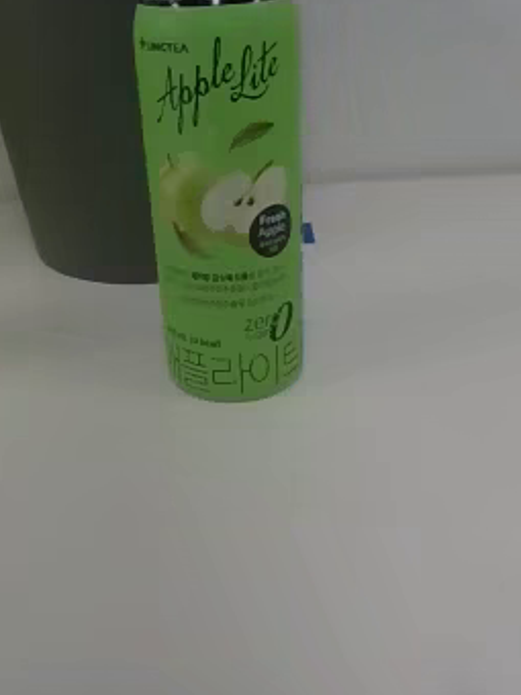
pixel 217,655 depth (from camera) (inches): 9.3
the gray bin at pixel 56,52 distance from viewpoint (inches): 16.0
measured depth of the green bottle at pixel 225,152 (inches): 11.9
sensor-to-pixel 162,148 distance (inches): 12.2
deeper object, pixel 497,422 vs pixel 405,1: pixel 405,1
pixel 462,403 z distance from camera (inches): 13.8
